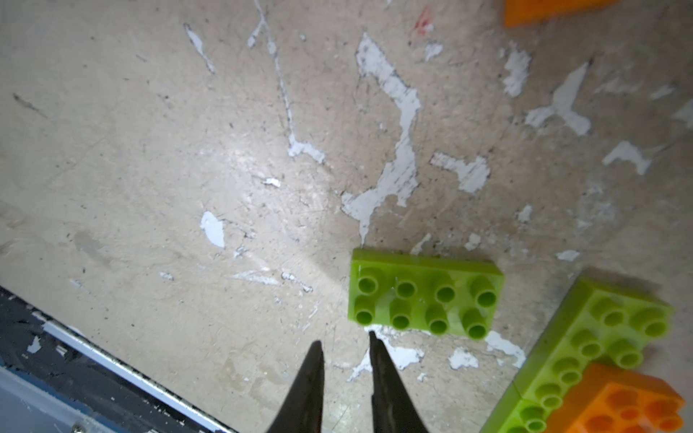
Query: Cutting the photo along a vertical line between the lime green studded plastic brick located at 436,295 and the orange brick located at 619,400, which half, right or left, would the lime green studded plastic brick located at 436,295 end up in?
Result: left
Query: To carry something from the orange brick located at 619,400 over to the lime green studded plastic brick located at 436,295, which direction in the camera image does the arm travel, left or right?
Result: left
